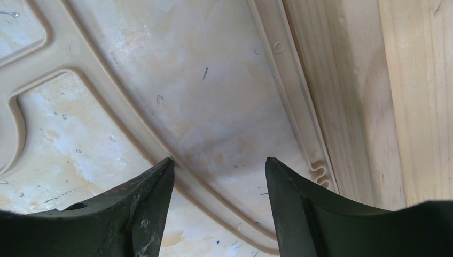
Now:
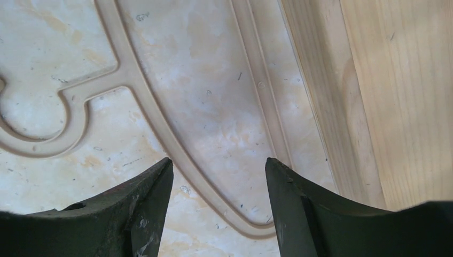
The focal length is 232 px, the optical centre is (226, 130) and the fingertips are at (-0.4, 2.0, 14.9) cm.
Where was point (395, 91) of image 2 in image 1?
[432, 90]
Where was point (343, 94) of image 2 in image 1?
[363, 107]
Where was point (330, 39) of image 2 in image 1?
[347, 12]
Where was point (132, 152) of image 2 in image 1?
[56, 184]
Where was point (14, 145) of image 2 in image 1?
out of view
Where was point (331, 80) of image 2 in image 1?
[345, 83]
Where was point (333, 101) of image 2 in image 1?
[346, 115]
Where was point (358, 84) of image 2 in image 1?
[390, 90]
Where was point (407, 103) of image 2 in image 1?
[448, 105]
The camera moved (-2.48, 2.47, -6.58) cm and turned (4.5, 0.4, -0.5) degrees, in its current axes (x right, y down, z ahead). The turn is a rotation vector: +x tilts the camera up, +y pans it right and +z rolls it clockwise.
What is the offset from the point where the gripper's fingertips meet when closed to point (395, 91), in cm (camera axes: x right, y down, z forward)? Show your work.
Same point in image 1: (432, 90)
Lens distortion: small
With the camera's turn undone = (432, 90) rotated by (-4.5, -0.4, 0.5) degrees = (427, 110)
Shift in x = 427 - 395 = 32 px
Pixels from centre = 427 - 226 = 201 px
Depth = (focal length * move right - pixels from centre * move ahead) / shift = (232 * (-2.48) - 201 * (-6.58)) / 32 = (-575.36 - (-1322.58)) / 32 = 747.22 / 32 = 23.4 cm
Right of the camera ~ 17.3 cm
Down from the camera ~ -3.9 cm
Offset = (right, down, depth) - fingertips = (17.3, -3.9, 23.4) - (-0.4, 2.0, 14.9) = (17.7, -5.9, 8.5) cm
Would the fingertips close on that exact spot? no
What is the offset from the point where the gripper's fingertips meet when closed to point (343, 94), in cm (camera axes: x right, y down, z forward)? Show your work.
Same point in image 1: (363, 107)
Lens distortion: small
With the camera's turn undone = (363, 107) rotated by (-4.5, -0.4, 0.5) degrees = (360, 127)
Shift in y = 127 - 94 = 33 px
Pixels from centre = 127 - 130 = -3 px
Depth = (focal length * move down - pixels from centre * move ahead) / shift = (232 * 2.47 - (-3) * (-6.58)) / 33 = (573.04 - 19.74) / 33 = 553.3 / 33 = 16.8 cm
Right of the camera = (x - centre x) * depth / focal length = (343 - 226) * 16.8 / 232 = 8.5 cm
Down from the camera = (y - centre y) * depth / focal length = (94 - 130) * 16.8 / 232 = -2.6 cm
Offset = (right, down, depth) - fingertips = (8.5, -2.6, 16.8) - (-0.4, 2.0, 14.9) = (8.9, -4.6, 1.9) cm
Would the fingertips close on that exact spot? no
